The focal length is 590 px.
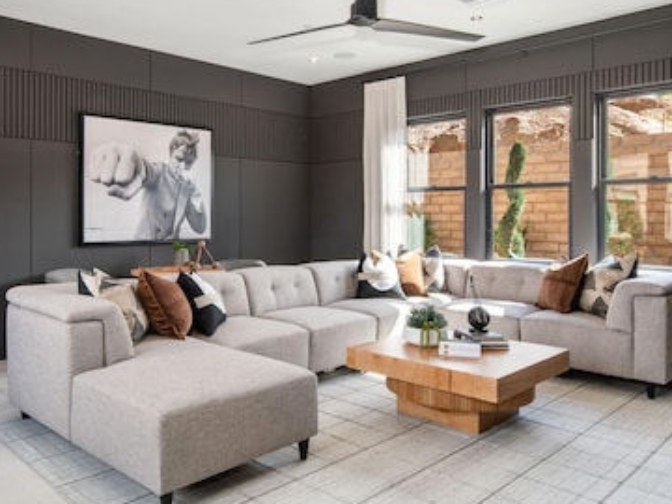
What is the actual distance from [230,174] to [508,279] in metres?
3.13

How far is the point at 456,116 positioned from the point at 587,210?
5.48 ft

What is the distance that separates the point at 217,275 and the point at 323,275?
110 cm

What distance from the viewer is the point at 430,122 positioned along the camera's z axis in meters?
6.58

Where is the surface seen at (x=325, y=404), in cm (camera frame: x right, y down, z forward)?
(-8, 97, 386)

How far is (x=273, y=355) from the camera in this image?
152 inches

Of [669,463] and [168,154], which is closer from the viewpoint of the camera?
[669,463]

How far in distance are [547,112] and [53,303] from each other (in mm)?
4728

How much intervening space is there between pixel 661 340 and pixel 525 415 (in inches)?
42.9

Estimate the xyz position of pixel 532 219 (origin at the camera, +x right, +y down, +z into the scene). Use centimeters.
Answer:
(185, -32, 587)

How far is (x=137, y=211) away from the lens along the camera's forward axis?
559 centimetres

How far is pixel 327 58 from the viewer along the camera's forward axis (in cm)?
621

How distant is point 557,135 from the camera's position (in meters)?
5.72

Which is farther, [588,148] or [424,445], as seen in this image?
[588,148]

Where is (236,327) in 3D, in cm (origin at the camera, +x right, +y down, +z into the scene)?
(-68, 50, 397)

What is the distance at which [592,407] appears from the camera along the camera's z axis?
13.0ft

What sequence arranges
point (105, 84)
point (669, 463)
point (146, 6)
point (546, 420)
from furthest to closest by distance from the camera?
point (105, 84)
point (146, 6)
point (546, 420)
point (669, 463)

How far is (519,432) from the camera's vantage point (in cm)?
348

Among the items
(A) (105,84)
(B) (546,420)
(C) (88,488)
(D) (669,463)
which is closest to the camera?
(C) (88,488)

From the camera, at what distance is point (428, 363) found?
336 centimetres

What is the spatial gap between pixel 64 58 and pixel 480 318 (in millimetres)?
4154

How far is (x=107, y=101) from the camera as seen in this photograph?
5.37 m

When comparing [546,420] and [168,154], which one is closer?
[546,420]
